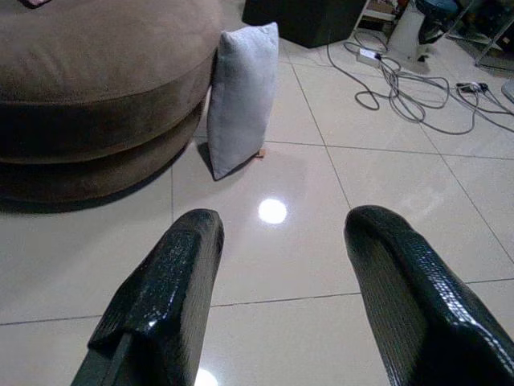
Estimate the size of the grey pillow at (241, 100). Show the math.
Real size ~ 39.5 cm
Endpoints: (231, 170), (253, 26)
Size in the image = sqrt((253 - 231)**2 + (170 - 26)**2) = 146 px
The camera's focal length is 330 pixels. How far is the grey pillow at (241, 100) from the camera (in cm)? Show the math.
Depth = focal length * real size / size in the image = 330 * 39.5 / 146 = 89.3 cm
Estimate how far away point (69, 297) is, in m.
0.700
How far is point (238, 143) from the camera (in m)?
0.950
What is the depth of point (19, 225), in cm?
78.1
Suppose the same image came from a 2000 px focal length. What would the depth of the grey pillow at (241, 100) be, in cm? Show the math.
Depth = focal length * real size / size in the image = 2000 * 39.5 / 146 = 541.1 cm
